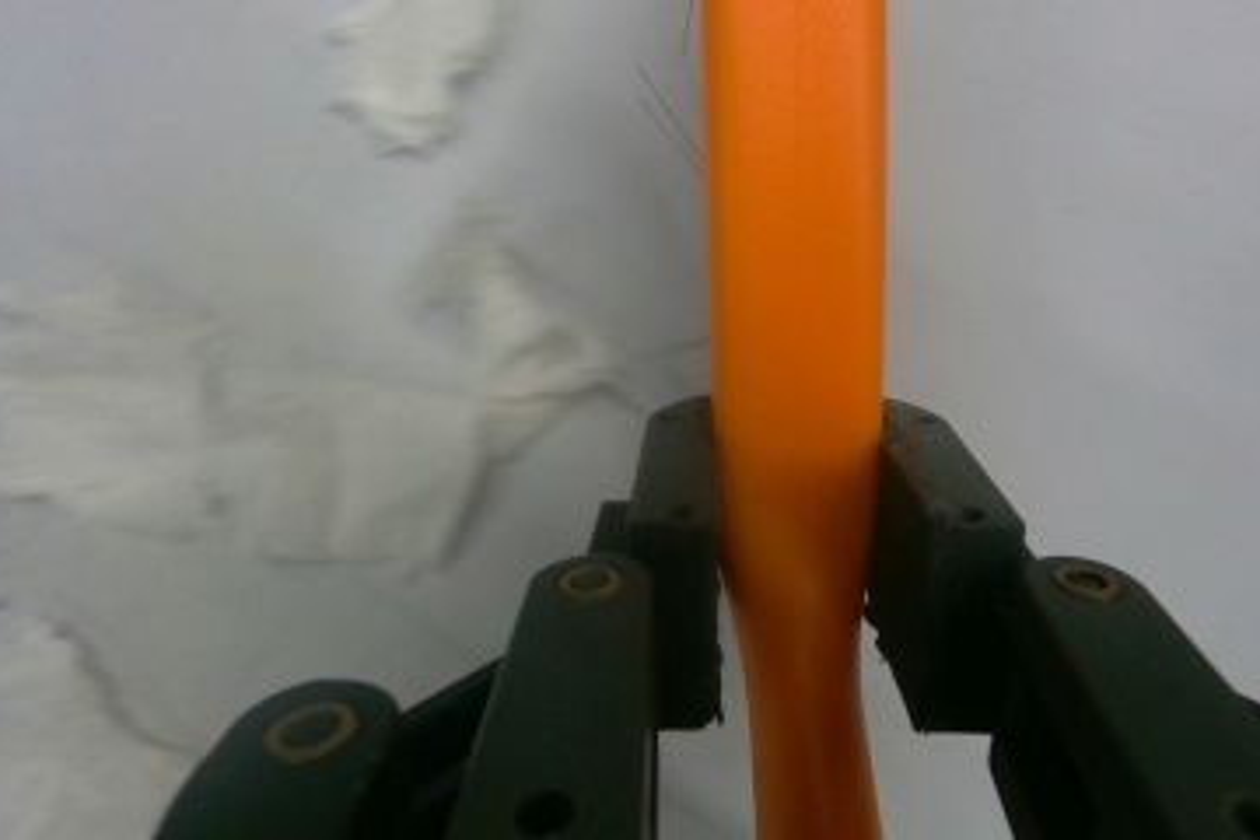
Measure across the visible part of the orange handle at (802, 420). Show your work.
True size ≈ 2.0 cm
Endpoints: (715, 420), (880, 420)
Apparent size = 880 − 715 = 165 px
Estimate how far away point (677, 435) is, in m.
0.098
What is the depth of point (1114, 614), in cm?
6.6
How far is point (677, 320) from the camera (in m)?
0.169
